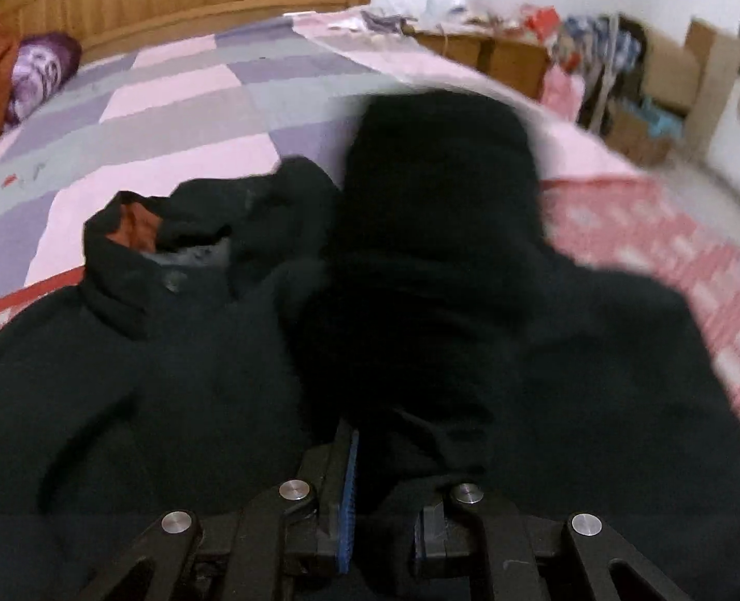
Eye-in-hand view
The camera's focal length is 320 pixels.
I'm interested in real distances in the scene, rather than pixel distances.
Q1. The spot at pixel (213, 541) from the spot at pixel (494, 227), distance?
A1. about 12.2 cm

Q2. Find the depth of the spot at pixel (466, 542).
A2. about 6.0 cm

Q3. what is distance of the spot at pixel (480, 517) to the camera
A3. about 6.3 cm

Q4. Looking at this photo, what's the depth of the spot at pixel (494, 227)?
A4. about 10.1 cm

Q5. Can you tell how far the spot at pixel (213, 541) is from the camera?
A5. about 5.5 cm

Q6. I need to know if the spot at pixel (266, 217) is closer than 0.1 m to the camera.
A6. no

